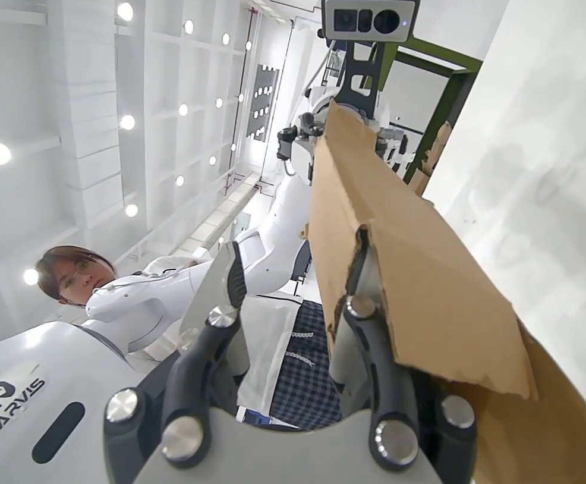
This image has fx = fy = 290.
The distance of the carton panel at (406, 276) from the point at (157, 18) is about five hundred fifty-one centimetres.
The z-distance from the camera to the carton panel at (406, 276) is nine centimetres.
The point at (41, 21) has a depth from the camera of three hundred centimetres.
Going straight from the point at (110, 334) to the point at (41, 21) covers four hundred forty-six centimetres.
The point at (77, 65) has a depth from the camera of three hundred forty-one centimetres.
